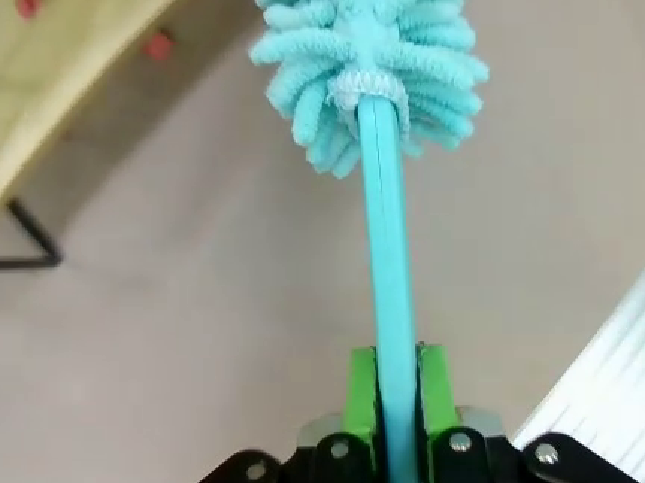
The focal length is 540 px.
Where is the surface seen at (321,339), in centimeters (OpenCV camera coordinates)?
(-0.1, 8.0, 44.0)

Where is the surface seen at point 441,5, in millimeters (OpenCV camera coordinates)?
(31, -63, 133)

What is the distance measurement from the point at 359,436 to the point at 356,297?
33.2 centimetres

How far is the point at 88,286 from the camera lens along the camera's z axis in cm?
43.4

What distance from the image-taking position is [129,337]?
435 millimetres

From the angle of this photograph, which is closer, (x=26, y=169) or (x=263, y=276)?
(x=26, y=169)

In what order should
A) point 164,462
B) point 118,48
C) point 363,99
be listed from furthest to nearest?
point 164,462
point 118,48
point 363,99

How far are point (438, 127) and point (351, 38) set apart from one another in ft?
0.126

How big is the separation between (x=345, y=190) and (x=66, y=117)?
23.4 centimetres

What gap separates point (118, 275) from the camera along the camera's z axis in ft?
1.430

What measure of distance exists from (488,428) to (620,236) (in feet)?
1.370

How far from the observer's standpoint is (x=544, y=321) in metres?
0.445

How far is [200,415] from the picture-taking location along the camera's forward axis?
0.435 metres

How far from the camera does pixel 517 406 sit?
1.454 ft

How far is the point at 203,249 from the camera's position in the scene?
0.439 m

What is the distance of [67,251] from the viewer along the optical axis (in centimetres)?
43.5

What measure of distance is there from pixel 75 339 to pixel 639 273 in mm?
515

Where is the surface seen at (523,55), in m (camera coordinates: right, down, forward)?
(0.181, -0.169, 0.449)

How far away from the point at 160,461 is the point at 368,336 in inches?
8.38

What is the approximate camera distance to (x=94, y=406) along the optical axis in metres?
0.432

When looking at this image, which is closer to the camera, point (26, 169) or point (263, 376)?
point (26, 169)

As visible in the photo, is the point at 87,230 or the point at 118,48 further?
the point at 87,230

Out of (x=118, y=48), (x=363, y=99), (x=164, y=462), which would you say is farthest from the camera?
(x=164, y=462)
